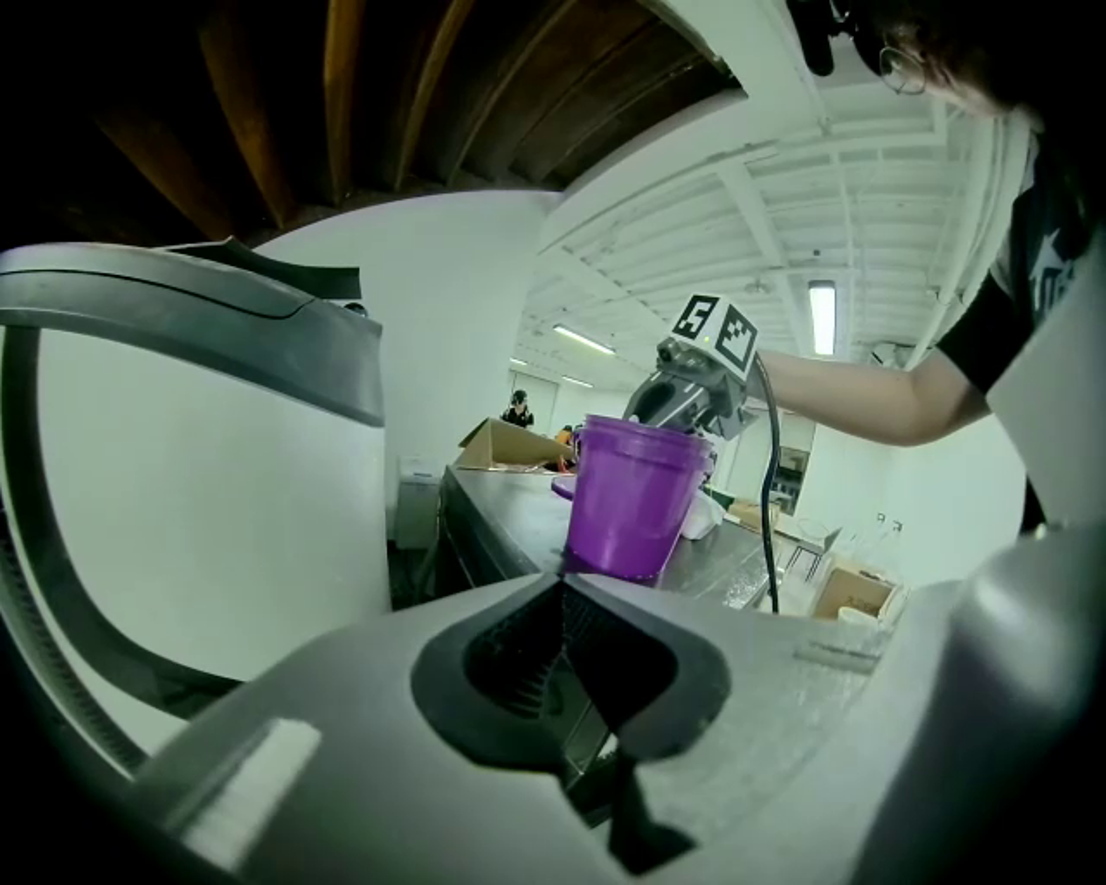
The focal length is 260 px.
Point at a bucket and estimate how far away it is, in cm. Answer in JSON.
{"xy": [640, 477], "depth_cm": 24.6}
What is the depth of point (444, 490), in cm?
52.3
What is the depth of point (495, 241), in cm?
126.1
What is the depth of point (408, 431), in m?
1.275
